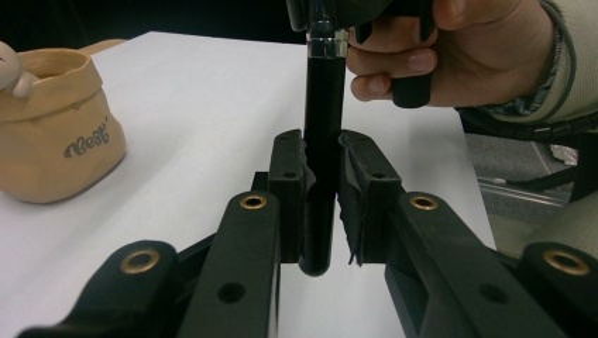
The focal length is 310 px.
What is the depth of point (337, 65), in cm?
8.9
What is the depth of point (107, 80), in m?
0.377
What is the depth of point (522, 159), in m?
1.298
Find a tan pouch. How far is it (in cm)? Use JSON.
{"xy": [54, 127], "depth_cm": 18.4}
